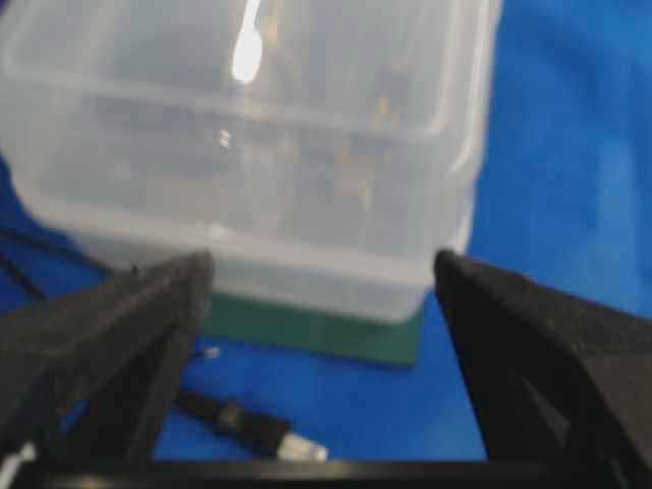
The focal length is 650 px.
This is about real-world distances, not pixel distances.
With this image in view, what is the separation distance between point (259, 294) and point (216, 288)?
0.87 inches

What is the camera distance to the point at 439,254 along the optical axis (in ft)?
0.521

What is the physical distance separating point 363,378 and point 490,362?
0.178 m

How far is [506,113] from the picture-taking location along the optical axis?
1.276 ft

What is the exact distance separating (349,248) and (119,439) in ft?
0.472

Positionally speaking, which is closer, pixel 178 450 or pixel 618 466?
pixel 618 466

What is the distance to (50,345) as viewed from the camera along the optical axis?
95 millimetres

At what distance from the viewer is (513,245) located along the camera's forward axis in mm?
346

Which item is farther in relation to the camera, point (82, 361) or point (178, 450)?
point (178, 450)

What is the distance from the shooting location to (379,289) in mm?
270

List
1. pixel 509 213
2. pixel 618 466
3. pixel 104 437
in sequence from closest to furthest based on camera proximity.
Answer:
pixel 618 466 < pixel 104 437 < pixel 509 213

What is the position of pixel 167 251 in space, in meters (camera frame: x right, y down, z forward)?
(-0.062, 0.004, 0.272)

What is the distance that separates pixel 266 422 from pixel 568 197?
208 millimetres

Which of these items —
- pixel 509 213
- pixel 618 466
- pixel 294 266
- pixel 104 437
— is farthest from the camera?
pixel 509 213

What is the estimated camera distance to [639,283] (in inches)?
13.23

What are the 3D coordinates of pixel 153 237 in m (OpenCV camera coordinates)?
(-0.065, -0.001, 0.261)

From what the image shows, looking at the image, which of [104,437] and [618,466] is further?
[104,437]

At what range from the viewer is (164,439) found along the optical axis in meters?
0.294

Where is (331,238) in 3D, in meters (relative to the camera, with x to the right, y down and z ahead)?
(0.007, -0.001, 0.256)

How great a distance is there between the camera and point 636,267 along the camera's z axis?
0.340 m

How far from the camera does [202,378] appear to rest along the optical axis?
1.007 feet

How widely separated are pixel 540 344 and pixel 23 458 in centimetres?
7.6

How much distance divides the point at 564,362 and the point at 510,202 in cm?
27.8
